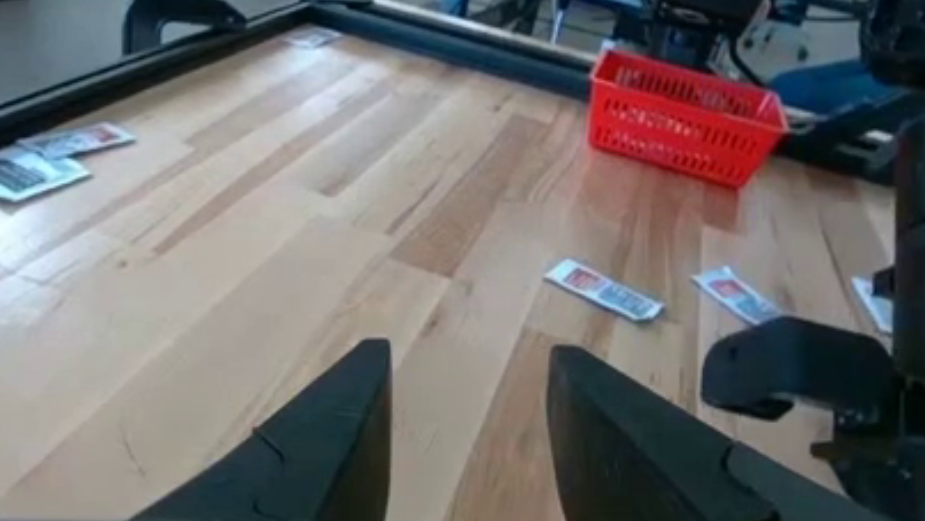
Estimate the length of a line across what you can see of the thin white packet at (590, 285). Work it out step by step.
Actual span ~ 6.3 cm
Edges: (554, 267), (655, 317)
Span in the image = sqrt((655 - 554)**2 + (317 - 267)**2) = 113 px
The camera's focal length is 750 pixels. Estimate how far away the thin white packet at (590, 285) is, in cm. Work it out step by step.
Depth = focal length * actual span / span in the image = 750 * 6.3 / 113 = 41.8 cm
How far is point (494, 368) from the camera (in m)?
0.35
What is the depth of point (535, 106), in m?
0.68
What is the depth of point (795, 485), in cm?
6.6
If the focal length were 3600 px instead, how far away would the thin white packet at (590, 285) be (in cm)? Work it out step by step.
Depth = focal length * actual span / span in the image = 3600 * 6.3 / 113 = 200.7 cm
